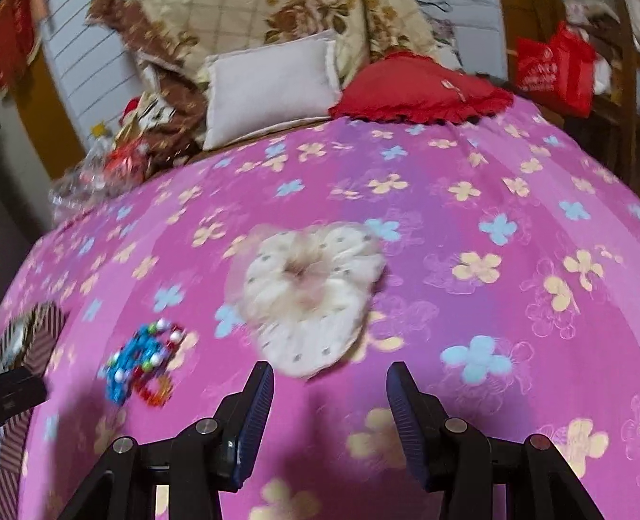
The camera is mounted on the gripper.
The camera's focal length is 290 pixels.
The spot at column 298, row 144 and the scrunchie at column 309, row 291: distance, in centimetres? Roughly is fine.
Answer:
37
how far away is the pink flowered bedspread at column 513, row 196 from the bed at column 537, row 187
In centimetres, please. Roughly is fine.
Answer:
5
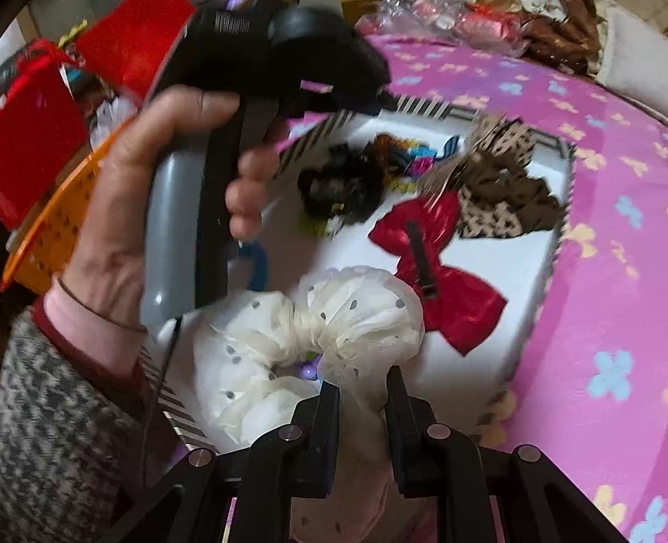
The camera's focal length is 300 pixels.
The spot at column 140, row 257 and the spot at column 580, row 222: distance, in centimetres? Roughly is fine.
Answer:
29
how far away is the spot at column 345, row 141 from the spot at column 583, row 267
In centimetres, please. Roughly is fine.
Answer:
25
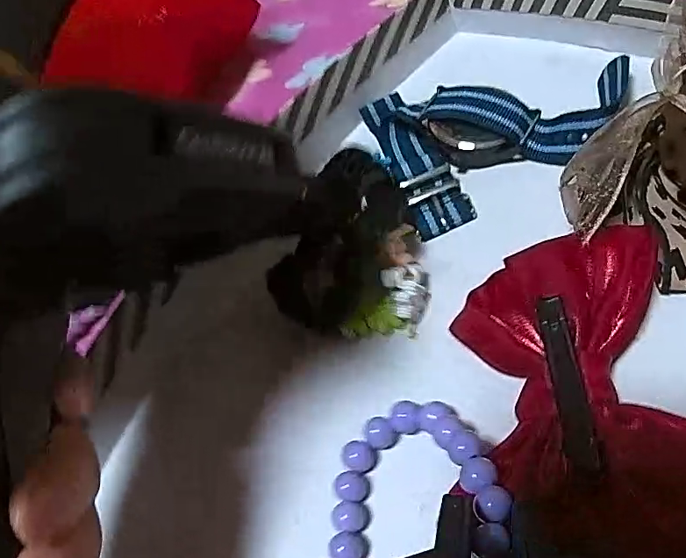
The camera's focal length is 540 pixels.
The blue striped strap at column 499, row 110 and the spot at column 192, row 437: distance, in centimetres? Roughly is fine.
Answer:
17
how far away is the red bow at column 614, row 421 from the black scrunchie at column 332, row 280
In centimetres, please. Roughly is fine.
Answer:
10
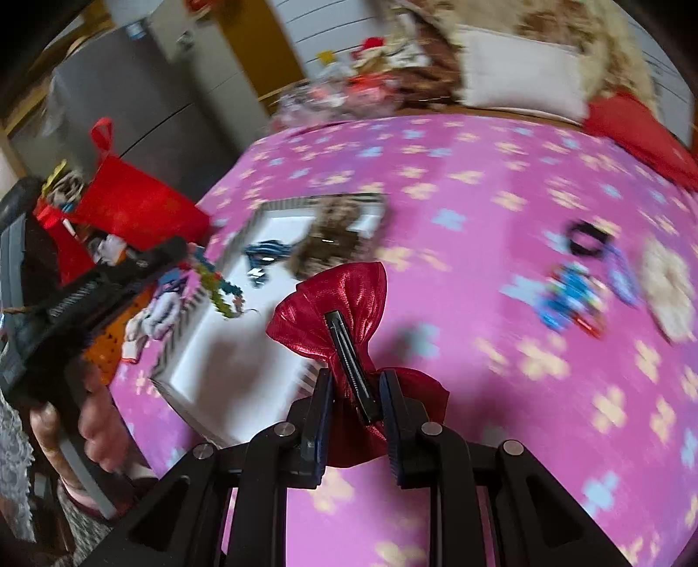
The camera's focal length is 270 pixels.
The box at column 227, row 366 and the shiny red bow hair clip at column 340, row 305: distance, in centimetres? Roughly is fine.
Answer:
22
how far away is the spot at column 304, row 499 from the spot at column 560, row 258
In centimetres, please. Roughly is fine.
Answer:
35
